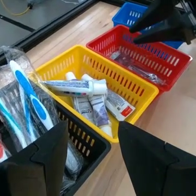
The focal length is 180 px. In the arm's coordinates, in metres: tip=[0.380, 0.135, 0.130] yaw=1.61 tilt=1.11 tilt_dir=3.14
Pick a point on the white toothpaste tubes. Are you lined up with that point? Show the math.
White toothpaste tubes: at (85, 87)
Going straight down, the gripper lands at: (82, 178)
Offset right in the image ≈ 0.006 m
Offset up in the image ≈ 0.126 m
Image right, in the arm's axes = (cos(yaw), sin(yaw)) = (cos(1.61), sin(1.61)) = (-0.039, 0.999)
Image up, in the arm's axes = (-sin(yaw), cos(yaw)) = (-0.999, -0.039)
Move = offset right * image right + offset up * image up = 0.006 * (-0.039, 0.999) + 0.126 * (-0.999, -0.039) = (-0.126, 0.001) m
New position = tip + move = (0.380, 0.135) + (-0.126, 0.001) = (0.254, 0.136) m
Length of the move = sqrt((-0.126)^2 + 0.001^2) = 0.126 m
Lined up (within 0.02 m)? 0.126 >= 0.02, so no
